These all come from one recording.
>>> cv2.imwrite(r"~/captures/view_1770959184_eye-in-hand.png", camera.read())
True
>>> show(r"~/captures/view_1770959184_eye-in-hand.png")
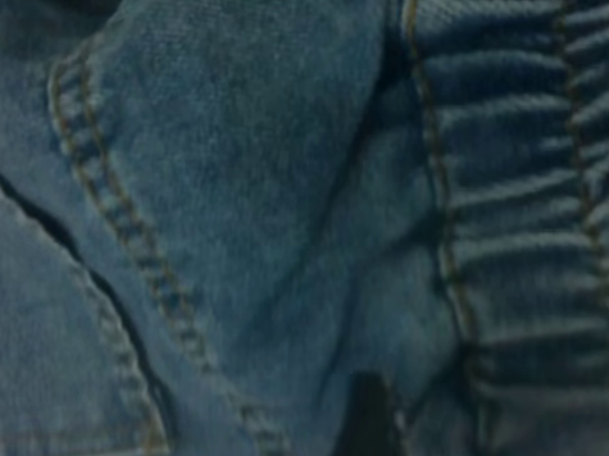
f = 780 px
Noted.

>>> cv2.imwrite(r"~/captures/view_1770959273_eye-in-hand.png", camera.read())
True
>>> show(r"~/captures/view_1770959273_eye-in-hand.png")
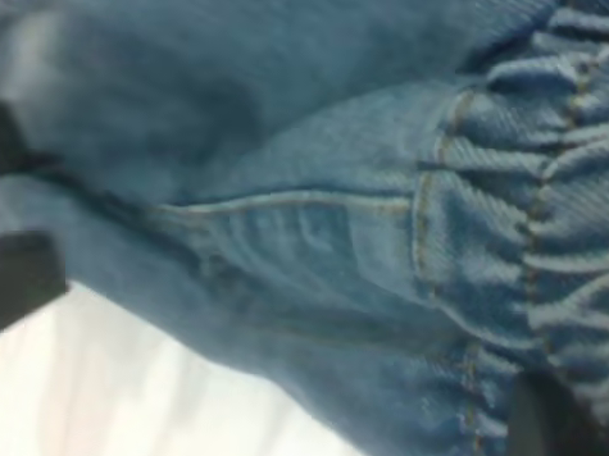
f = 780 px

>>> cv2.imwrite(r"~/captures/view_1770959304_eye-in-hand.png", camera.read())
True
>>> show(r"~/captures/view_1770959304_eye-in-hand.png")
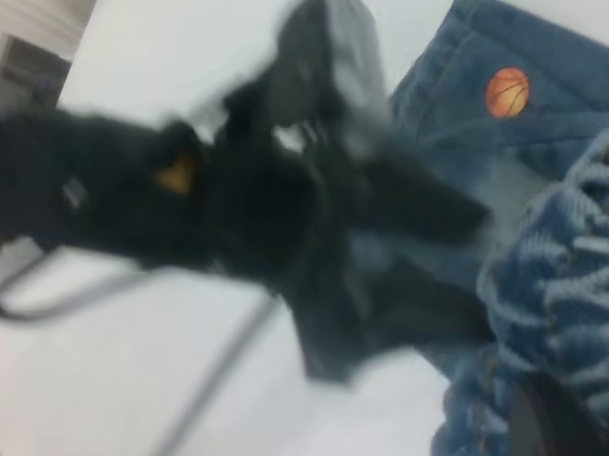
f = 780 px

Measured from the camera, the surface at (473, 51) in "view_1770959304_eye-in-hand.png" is 18 inches away.
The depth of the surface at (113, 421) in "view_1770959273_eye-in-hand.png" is 15 inches.
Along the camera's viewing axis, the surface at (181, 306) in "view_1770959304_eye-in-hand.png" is 26 inches out.
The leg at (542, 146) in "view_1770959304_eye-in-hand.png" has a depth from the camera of 16 inches.
